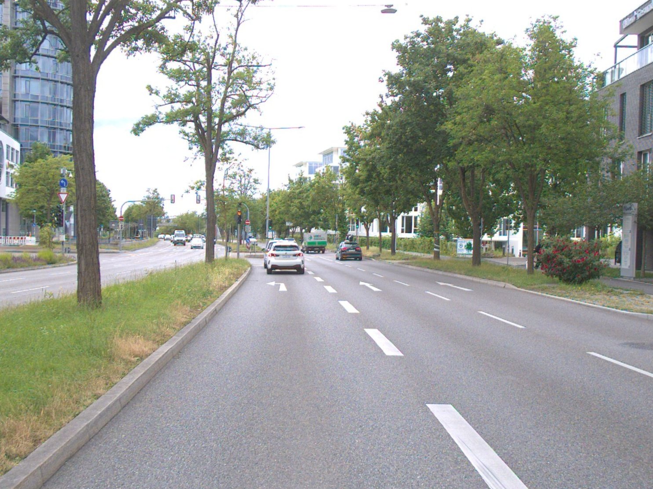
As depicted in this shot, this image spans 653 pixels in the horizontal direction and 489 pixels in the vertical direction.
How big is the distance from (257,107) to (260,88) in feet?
2.74

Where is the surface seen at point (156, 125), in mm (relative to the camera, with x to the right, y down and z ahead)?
(-8315, -5527, 34635)

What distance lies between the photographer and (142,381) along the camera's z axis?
23.5ft

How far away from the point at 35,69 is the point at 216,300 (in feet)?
21.1

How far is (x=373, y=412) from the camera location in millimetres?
6510

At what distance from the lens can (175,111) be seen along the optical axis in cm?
3365

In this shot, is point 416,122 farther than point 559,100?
Yes

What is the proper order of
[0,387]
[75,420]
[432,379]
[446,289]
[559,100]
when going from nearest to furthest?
[75,420]
[0,387]
[432,379]
[446,289]
[559,100]

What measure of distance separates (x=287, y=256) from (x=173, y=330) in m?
22.5

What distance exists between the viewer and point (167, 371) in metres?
8.30

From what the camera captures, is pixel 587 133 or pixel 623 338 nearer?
pixel 623 338

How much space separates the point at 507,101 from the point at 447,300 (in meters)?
8.92

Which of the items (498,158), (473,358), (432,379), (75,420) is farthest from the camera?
(498,158)

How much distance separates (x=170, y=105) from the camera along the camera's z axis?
3489 centimetres

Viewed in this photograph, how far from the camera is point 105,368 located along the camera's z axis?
7399mm

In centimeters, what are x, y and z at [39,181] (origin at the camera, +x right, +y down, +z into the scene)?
(-3040, -641, 7495)

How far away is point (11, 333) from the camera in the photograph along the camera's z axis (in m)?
9.78

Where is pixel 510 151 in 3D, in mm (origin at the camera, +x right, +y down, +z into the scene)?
(6739, -3248, 26128)

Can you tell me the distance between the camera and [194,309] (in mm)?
14666

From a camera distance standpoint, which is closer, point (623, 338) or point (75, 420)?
point (75, 420)

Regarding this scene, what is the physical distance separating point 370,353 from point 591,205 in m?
30.0

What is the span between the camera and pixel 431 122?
1419 inches

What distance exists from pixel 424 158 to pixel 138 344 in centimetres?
2626
